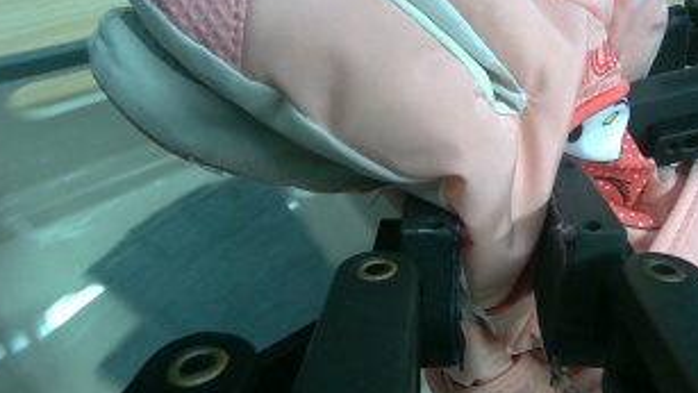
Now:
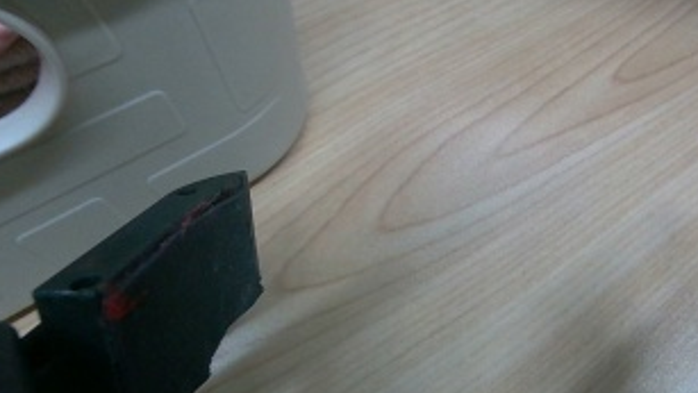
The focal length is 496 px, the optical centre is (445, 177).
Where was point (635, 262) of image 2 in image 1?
out of view
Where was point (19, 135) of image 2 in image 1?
out of view
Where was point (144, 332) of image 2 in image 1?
on the gripper
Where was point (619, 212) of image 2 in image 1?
out of view
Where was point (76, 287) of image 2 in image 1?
on the gripper
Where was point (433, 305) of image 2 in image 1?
out of view
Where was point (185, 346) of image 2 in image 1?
on the gripper
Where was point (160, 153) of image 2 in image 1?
out of view
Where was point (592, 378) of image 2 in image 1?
out of view
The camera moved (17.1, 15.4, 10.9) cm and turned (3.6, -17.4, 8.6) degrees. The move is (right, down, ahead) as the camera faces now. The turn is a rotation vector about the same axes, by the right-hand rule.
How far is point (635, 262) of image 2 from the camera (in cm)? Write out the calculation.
Same point in image 1: out of view, so can't triangulate
Estimated depth ≈ 12.5 cm
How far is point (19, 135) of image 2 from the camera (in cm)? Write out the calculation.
Same point in image 1: out of view, so can't triangulate
Estimated depth ≈ 7.8 cm
